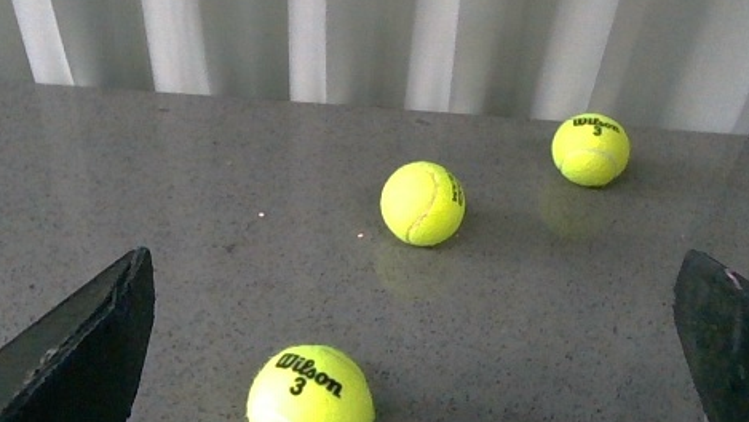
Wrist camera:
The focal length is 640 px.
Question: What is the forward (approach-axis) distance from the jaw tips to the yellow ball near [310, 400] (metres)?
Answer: 0.136

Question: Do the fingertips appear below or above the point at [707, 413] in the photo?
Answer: above

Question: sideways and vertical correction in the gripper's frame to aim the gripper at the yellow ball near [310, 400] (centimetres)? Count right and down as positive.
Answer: [-2.9, 20.5]

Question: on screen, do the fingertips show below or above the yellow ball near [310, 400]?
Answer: above

